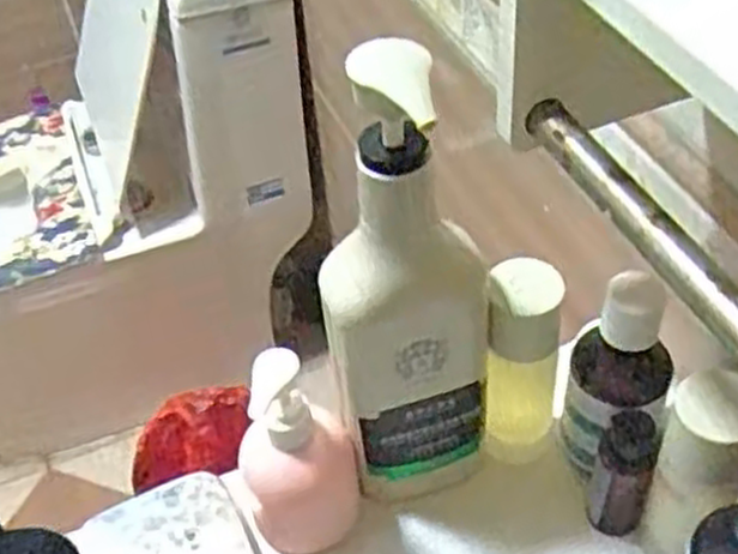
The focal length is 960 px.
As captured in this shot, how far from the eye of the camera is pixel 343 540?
0.571 m

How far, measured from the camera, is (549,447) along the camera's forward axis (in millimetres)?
602

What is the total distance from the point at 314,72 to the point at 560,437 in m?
0.829

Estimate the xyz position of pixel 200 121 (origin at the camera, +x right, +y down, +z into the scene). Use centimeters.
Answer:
(-22.3, -20.6, 127.6)

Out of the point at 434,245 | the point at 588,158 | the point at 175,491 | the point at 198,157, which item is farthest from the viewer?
the point at 198,157

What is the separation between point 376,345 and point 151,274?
37.29 inches

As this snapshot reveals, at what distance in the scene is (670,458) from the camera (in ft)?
1.541

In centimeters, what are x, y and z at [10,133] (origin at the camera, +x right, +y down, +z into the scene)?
(-55.7, -22.3, 150.4)

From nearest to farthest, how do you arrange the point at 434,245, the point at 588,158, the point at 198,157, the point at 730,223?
the point at 588,158
the point at 434,245
the point at 730,223
the point at 198,157

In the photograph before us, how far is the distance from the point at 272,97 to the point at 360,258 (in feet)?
2.784

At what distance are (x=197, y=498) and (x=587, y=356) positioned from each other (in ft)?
0.818

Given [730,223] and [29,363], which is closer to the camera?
[730,223]

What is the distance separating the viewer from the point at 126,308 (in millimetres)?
1429

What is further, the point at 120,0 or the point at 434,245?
the point at 120,0

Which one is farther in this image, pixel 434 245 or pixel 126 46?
pixel 126 46

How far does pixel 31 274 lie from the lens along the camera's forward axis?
1.304 meters

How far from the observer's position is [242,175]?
4.446 ft

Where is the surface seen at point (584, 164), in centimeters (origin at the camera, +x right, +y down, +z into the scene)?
(9.2, -4.8, 40.8)

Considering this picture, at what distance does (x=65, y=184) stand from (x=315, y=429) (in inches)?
40.55

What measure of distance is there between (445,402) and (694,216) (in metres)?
0.174

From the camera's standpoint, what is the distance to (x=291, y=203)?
1412 millimetres

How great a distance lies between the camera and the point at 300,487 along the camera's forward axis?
537mm

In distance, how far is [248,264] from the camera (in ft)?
4.847
